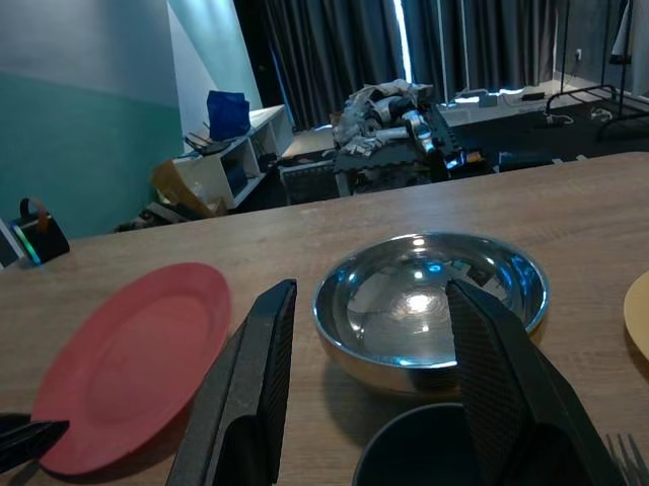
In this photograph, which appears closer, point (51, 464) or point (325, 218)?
point (51, 464)

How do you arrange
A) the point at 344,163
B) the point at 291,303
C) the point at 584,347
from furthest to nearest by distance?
1. the point at 344,163
2. the point at 584,347
3. the point at 291,303

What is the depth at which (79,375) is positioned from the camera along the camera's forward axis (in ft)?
1.330

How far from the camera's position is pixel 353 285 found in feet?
1.094

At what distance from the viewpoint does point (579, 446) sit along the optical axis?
0.208 feet

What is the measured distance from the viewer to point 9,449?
12.10 inches

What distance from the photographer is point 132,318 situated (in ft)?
1.525

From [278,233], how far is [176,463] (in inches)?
22.09

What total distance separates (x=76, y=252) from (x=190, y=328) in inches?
18.90

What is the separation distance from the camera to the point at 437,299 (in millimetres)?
322

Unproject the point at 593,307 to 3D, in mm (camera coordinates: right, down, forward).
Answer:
(217, 55, 332)

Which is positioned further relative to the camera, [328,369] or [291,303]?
[328,369]

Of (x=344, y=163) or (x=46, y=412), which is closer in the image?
(x=46, y=412)

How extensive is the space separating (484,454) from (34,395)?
468mm

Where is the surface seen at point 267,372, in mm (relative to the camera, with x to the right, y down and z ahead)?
(-11, 24, 73)

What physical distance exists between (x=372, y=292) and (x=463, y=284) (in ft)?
0.761

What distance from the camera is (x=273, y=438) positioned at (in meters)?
0.074

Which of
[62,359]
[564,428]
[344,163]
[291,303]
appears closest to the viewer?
[564,428]

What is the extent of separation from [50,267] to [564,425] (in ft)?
2.785

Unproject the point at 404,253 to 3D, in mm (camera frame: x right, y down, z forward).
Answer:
(66, 12, 347)

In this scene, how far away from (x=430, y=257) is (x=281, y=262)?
23.8 centimetres

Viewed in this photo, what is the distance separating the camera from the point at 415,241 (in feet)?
1.146

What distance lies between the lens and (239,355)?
0.077 m
